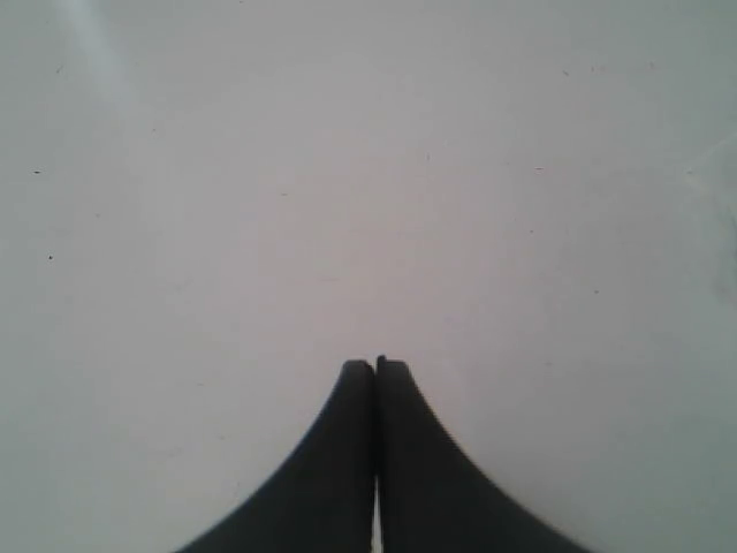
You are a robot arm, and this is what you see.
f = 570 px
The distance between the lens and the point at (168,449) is 25 cm.
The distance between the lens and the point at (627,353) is 26 cm.
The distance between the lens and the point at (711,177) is 34 cm.
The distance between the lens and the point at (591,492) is 22 cm.
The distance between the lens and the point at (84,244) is 33 cm.
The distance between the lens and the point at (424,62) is 45 cm.
